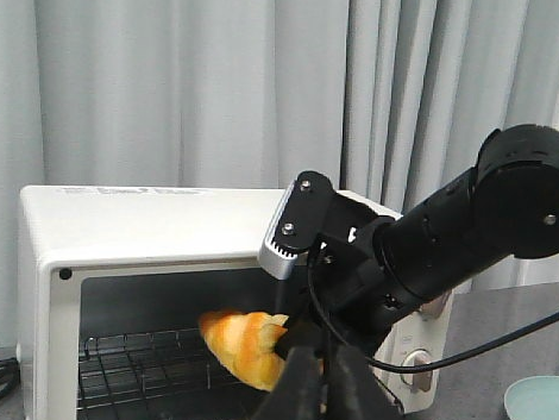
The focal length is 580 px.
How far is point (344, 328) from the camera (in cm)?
39.1
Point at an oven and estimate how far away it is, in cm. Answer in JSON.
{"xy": [132, 407], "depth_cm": 51.2}
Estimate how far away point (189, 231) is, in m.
0.458
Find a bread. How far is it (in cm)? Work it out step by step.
Position in the image: (240, 340)
Opposite edges: (238, 378), (243, 315)
Size in the image = √((243 - 238)² + (378 - 315)²) = 63 px
True size ≈ 5.2 cm
Depth = focal length × true size / size in the image = 580 × 5.2 / 63 = 47.9 cm
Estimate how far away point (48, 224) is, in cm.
43.0
